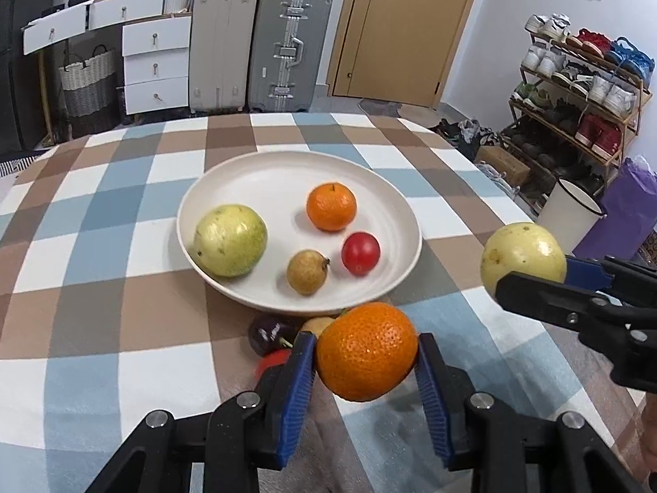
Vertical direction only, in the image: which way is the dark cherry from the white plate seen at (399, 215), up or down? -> down
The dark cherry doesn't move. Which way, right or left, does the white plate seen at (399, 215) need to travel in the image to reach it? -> left
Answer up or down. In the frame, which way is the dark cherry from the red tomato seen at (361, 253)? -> down
